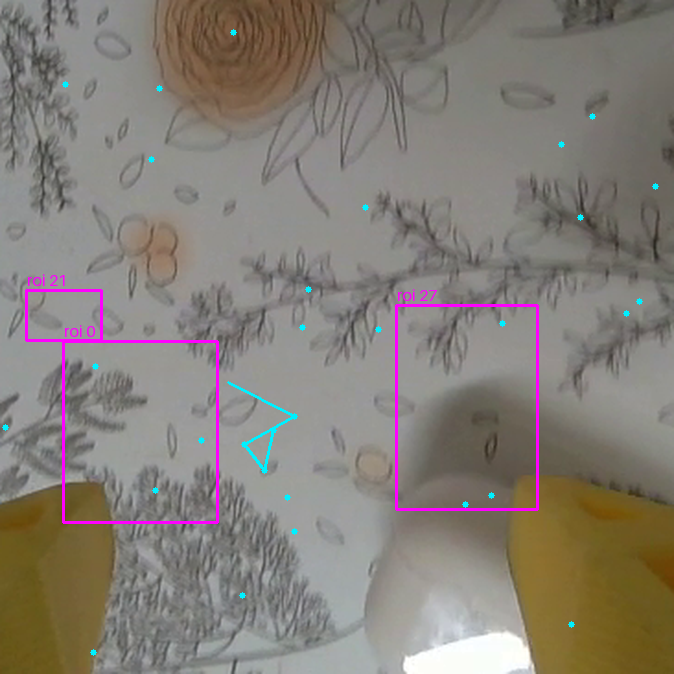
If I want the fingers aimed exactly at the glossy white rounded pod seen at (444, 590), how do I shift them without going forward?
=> right 22 millimetres, then down 31 millimetres
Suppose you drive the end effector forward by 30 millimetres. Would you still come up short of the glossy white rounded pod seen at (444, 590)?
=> nope
